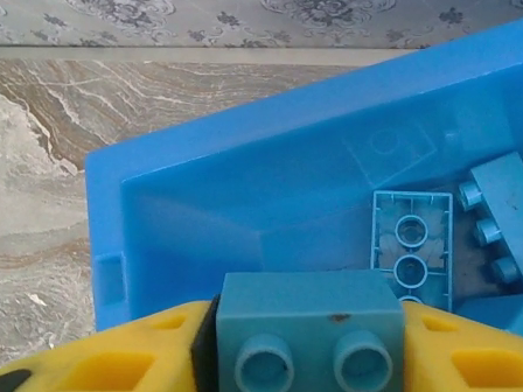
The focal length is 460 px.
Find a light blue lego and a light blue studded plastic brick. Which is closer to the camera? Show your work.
Light blue lego: pixel (309, 341), depth ~ 7.4 cm
Light blue studded plastic brick: pixel (411, 235), depth ~ 18.7 cm
Comparison: 7.4 < 18.7
Closer: light blue lego
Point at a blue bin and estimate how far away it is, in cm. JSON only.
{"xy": [260, 186], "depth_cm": 14.9}
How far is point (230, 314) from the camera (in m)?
0.075
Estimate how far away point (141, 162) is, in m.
0.123
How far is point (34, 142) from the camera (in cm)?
27.7
